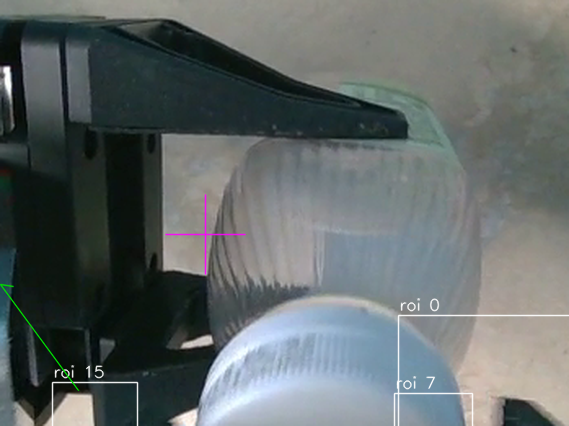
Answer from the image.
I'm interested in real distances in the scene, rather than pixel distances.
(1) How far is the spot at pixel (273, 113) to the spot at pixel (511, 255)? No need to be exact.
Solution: approx. 21 centimeters
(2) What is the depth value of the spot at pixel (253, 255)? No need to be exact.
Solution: approx. 15 centimeters
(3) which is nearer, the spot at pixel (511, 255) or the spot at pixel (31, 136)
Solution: the spot at pixel (31, 136)
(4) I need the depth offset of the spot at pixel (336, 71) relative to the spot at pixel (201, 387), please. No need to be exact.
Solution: approx. 21 centimeters
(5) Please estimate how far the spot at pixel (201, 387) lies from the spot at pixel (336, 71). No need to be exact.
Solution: approx. 26 centimeters
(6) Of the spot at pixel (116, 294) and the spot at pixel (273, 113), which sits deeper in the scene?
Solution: the spot at pixel (116, 294)
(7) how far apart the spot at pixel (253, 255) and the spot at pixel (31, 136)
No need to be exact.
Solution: approx. 5 centimeters
